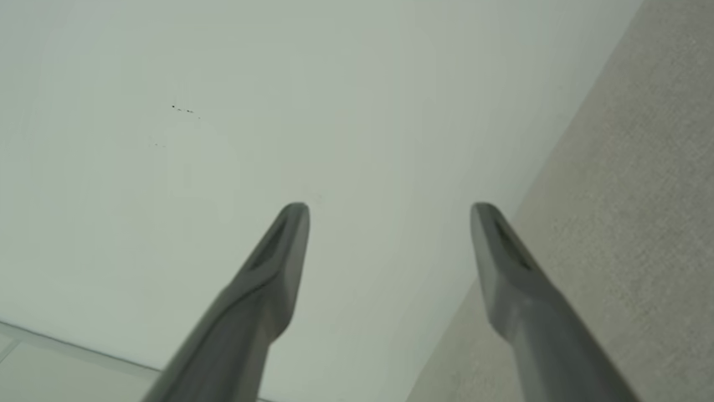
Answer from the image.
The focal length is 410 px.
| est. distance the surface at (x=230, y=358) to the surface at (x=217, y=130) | 670 millimeters |
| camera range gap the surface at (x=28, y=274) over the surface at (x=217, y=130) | 313 millimeters |
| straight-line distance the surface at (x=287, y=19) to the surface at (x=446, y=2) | 219 millimeters |
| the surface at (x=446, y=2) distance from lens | 512 millimeters |
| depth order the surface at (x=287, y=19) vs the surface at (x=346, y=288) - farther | the surface at (x=346, y=288) |
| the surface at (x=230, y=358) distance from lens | 70 millimeters |
